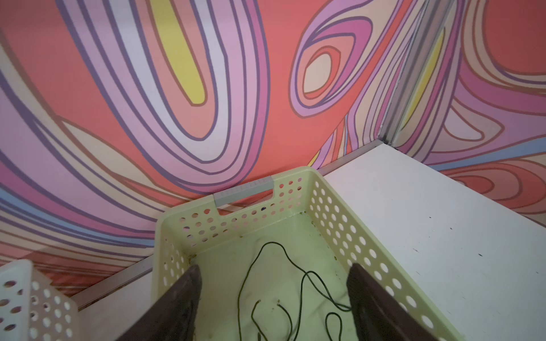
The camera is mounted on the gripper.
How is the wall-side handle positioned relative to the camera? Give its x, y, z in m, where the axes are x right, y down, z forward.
(-0.041, 0.029, 0.250)
